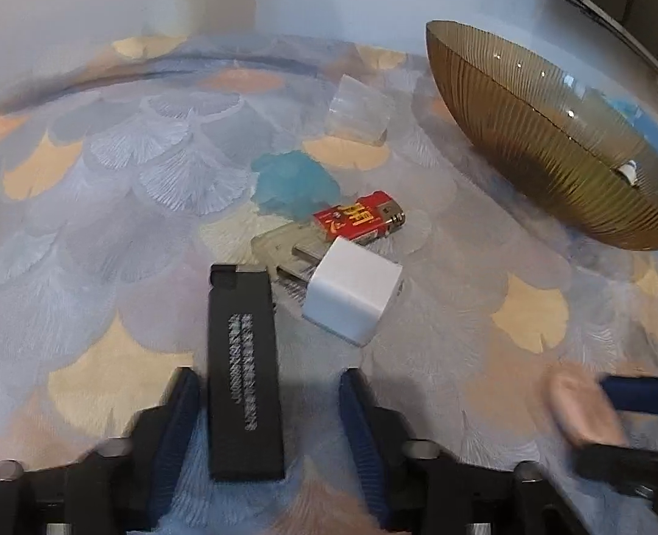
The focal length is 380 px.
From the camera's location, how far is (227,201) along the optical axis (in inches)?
6.90

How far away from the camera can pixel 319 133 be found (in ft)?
0.757

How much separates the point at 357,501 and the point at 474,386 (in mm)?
67

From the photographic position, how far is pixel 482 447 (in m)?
0.125

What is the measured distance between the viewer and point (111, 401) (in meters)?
0.107

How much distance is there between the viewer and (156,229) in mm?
154

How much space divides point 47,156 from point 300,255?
0.160 meters

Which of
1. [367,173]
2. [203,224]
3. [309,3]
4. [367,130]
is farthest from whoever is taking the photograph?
[309,3]

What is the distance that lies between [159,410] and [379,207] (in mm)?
137

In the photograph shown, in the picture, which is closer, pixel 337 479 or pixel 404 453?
pixel 404 453

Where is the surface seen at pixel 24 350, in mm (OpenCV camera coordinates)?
(-117, 32, 107)

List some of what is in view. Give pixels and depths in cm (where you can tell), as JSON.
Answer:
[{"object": "white cube charger", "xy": [353, 298], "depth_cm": 12.9}, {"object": "clear USB stick", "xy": [289, 253]}, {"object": "clear plastic box", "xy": [359, 116]}, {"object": "red lighter", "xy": [359, 223], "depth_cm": 17.4}]

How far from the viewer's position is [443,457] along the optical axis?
76mm

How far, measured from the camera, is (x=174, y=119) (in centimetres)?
18.9

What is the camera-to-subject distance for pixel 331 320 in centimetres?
14.0

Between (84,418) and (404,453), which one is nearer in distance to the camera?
(404,453)

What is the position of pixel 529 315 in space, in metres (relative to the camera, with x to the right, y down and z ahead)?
(0.104, 0.023, 0.172)

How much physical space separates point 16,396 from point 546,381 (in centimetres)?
22.5
